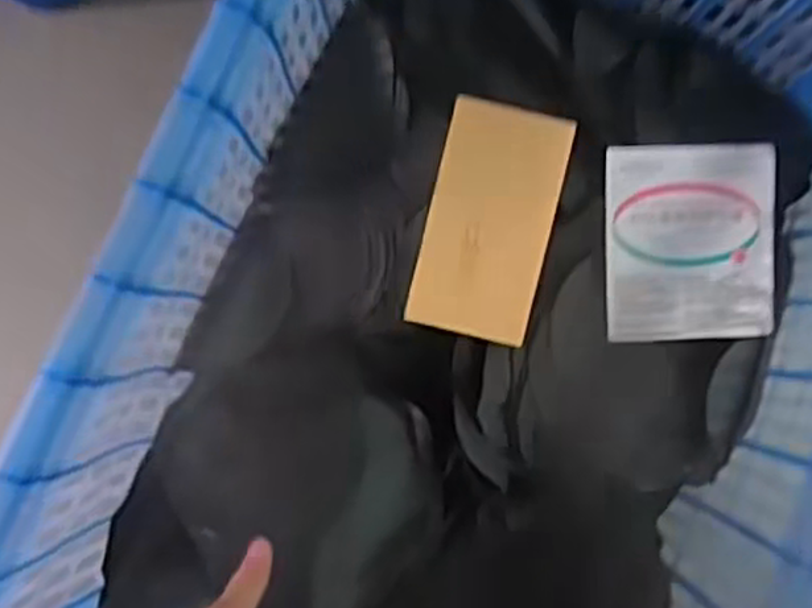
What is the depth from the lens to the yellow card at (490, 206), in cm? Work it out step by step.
Edges: (521, 107), (465, 337)
Actual span across the line of sight ≈ 19.4 cm
Span in pixels = √((521 − 465)² + (337 − 107)²) = 237 px
Focal length ≈ 960 px
Distance = focal length × actual span / span in pixels = 960 × 19.4 / 237 = 78.6 cm
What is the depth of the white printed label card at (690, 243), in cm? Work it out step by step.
Edges: (690, 145), (690, 341)
Actual span across the line of sight ≈ 16.3 cm
Span in pixels = 341 − 145 = 196 px
Distance = focal length × actual span / span in pixels = 960 × 16.3 / 196 = 79.8 cm
